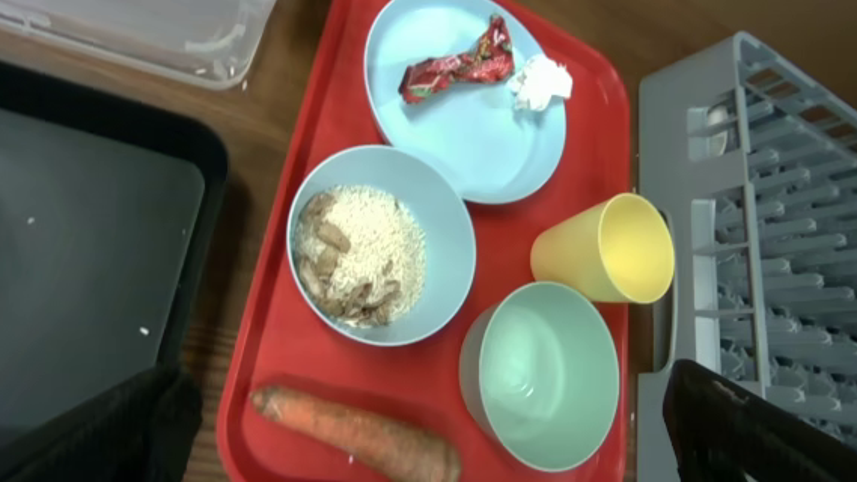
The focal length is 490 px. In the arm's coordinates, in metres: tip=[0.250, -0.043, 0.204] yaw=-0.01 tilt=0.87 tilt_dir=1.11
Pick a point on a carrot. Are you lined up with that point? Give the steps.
Carrot: at (402, 451)
Where the gripper would land, going straight down: (255, 369)
Error right in the image ≈ 0.080 m
Error up in the image ≈ -0.043 m
Image right, in the arm's axes = (cos(yaw), sin(yaw)) = (cos(-0.01), sin(-0.01)) = (1.000, -0.010)
Image up, in the arm's axes = (-sin(yaw), cos(yaw)) = (0.010, 1.000)
Move = error right * image right + error up * image up = 0.080 * (1.000, -0.010) + (-0.043) * (0.010, 1.000) = (0.080, -0.044) m
New position = tip + move = (0.250, -0.043) + (0.080, -0.044) = (0.330, -0.087) m
Distance to move = sqrt(0.080^2 + (-0.044)^2) = 0.091 m
Lined up (within 0.02 m)? 0.091 >= 0.02, so no
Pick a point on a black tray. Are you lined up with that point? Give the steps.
Black tray: at (88, 172)
Where the gripper would land, going straight down: (255, 369)
Error right in the image ≈ -0.098 m
Error up in the image ≈ 0.101 m
Image right, in the arm's axes = (cos(yaw), sin(yaw)) = (cos(-0.01), sin(-0.01)) = (1.000, -0.010)
Image up, in the arm's axes = (-sin(yaw), cos(yaw)) = (0.010, 1.000)
Move = error right * image right + error up * image up = -0.098 * (1.000, -0.010) + 0.101 * (0.010, 1.000) = (-0.097, 0.102) m
New position = tip + move = (0.250, -0.043) + (-0.097, 0.102) = (0.153, 0.059) m
Distance to move = sqrt((-0.097)^2 + 0.102^2) = 0.141 m
Lined up (within 0.02 m)? 0.141 >= 0.02, so no
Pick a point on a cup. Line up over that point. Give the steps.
Cup: at (586, 256)
Where the gripper would land, going straight down: (255, 369)
Error right in the image ≈ 0.193 m
Error up in the image ≈ 0.073 m
Image right, in the arm's axes = (cos(yaw), sin(yaw)) = (cos(-0.01), sin(-0.01)) = (1.000, -0.010)
Image up, in the arm's axes = (-sin(yaw), cos(yaw)) = (0.010, 1.000)
Move = error right * image right + error up * image up = 0.193 * (1.000, -0.010) + 0.073 * (0.010, 1.000) = (0.194, 0.071) m
New position = tip + move = (0.250, -0.043) + (0.194, 0.071) = (0.444, 0.028) m
Distance to move = sqrt(0.194^2 + 0.071^2) = 0.207 m
Lined up before the move (within 0.02 m)? 0.207 >= 0.02, so no
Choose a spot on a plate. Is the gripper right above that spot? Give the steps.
Plate: at (493, 145)
Where the gripper would land, going straight down: (255, 369)
Error right in the image ≈ 0.167 m
Error up in the image ≈ 0.176 m
Image right, in the arm's axes = (cos(yaw), sin(yaw)) = (cos(-0.01), sin(-0.01)) = (1.000, -0.010)
Image up, in the arm's axes = (-sin(yaw), cos(yaw)) = (0.010, 1.000)
Move = error right * image right + error up * image up = 0.167 * (1.000, -0.010) + 0.176 * (0.010, 1.000) = (0.169, 0.174) m
New position = tip + move = (0.250, -0.043) + (0.169, 0.174) = (0.419, 0.131) m
Distance to move = sqrt(0.169^2 + 0.174^2) = 0.243 m
Lined up (within 0.02 m)? 0.243 >= 0.02, so no
